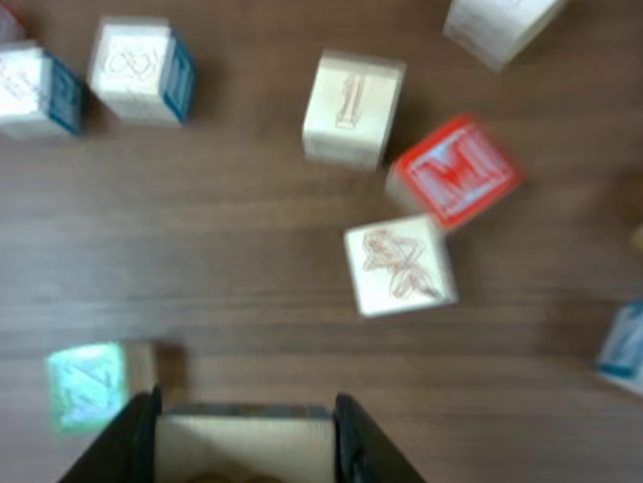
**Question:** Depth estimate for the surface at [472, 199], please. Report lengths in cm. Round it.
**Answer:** 18

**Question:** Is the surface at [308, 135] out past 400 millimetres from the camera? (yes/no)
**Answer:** no

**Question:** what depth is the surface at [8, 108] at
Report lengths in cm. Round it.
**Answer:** 20

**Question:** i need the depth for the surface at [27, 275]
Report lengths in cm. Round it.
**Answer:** 22

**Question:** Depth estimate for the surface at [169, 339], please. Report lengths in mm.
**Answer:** 210

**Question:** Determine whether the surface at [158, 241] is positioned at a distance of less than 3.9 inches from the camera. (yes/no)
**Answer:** no

